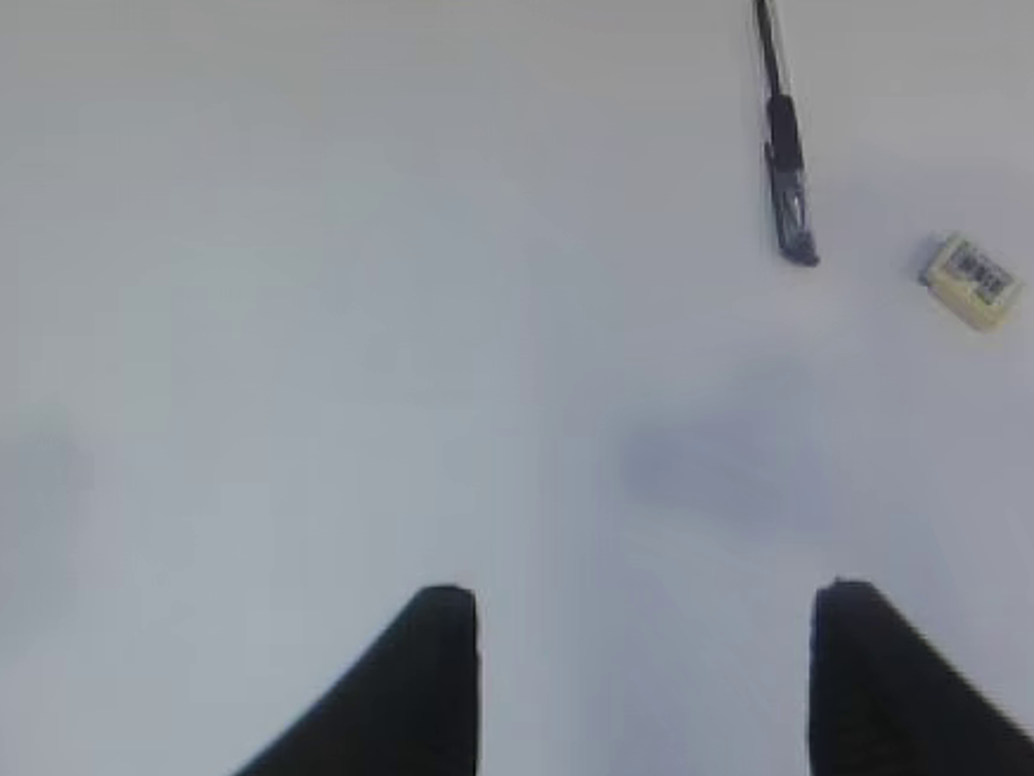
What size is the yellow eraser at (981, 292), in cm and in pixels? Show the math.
True size ≈ 3.2 cm
Opposite edges: (937, 256), (1006, 313)
Size in the image = √((1006 − 937)² + (313 − 256)²) = 89 px
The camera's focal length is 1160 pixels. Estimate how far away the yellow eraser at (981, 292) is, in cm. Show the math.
Depth = focal length × true size / size in the image = 1160 × 3.2 / 89 = 41.7 cm
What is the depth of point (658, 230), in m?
0.421
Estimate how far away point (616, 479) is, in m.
0.391
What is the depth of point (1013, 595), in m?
0.402
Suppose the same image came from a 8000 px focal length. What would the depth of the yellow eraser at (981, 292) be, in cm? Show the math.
Depth = focal length × true size / size in the image = 8000 × 3.2 / 89 = 287.6 cm
